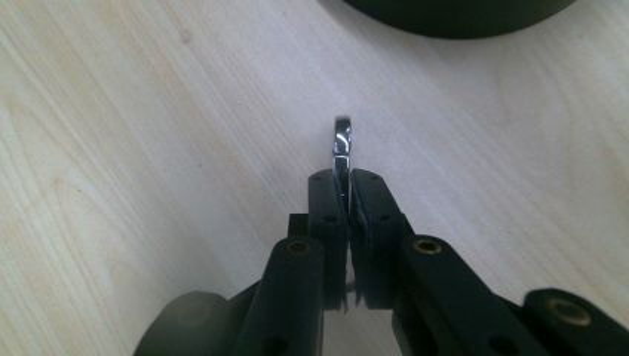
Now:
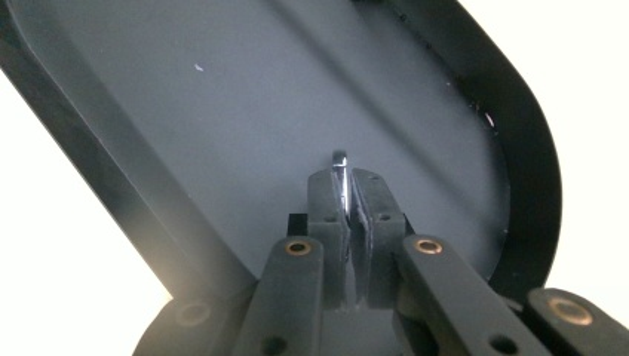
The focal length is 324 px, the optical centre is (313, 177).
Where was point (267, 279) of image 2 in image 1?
on the gripper
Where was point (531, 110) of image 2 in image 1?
out of view
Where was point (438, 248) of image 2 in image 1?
on the gripper
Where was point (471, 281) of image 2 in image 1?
on the gripper
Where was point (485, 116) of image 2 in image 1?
out of view
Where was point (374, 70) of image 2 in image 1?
out of view
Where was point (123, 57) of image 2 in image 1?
out of view
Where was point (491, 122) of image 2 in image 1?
out of view
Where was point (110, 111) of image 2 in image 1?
out of view
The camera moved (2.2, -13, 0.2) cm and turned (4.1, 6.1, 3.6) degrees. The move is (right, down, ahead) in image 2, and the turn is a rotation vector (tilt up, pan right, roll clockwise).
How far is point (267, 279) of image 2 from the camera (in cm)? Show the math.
In image 1: it moves with the camera, so can't triangulate
Estimated depth ≈ 6.2 cm
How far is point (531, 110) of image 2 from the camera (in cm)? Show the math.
In image 1: out of view, so can't triangulate
Estimated depth ≈ 12.6 cm
